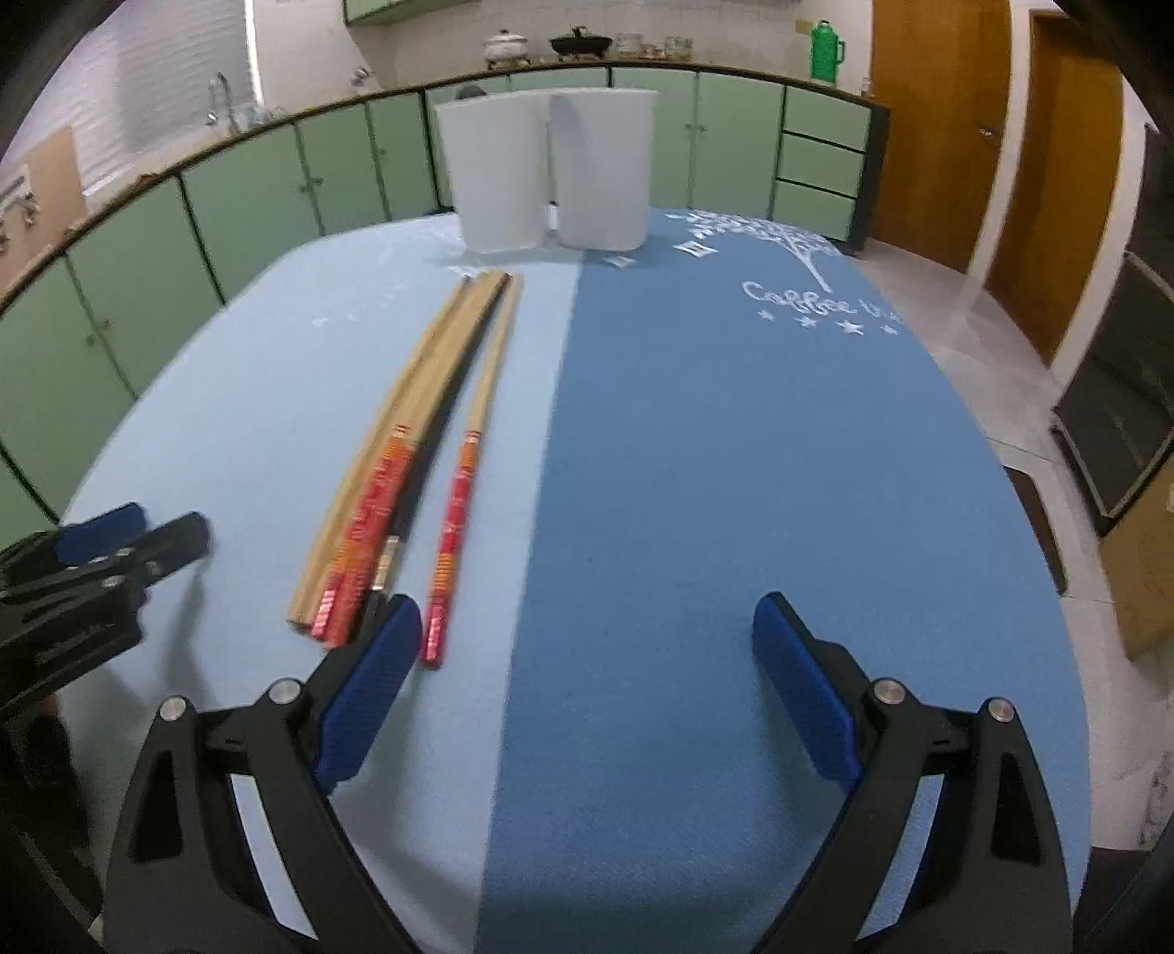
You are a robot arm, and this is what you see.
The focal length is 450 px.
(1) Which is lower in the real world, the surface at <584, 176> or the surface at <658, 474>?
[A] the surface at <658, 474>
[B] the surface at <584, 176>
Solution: [A] the surface at <658, 474>
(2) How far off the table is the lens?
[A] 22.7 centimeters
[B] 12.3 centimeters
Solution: [B] 12.3 centimeters
